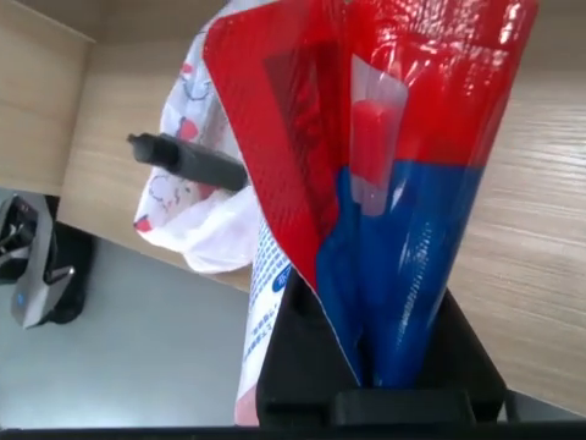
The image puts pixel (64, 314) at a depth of 183.0cm.
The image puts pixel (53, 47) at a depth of 69.7cm.
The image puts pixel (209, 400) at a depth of 144.4cm.
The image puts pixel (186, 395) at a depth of 150.6cm.
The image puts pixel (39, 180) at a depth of 74.1cm.
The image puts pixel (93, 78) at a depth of 72.9cm.
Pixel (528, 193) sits 33.4cm from the camera.
